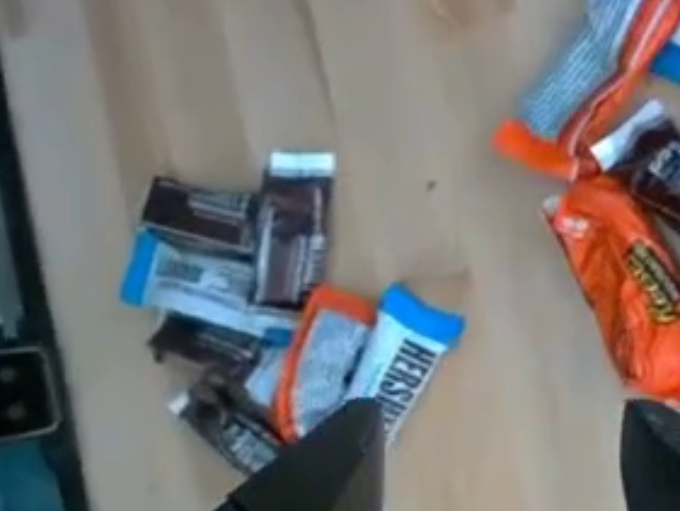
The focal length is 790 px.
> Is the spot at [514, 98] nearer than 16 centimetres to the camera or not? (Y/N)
N
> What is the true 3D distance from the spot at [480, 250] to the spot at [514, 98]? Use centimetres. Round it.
6
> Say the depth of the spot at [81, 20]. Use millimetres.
421
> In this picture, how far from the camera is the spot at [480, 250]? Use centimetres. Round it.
31
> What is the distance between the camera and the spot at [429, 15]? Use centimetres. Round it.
32
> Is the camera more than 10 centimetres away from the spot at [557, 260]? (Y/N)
Y
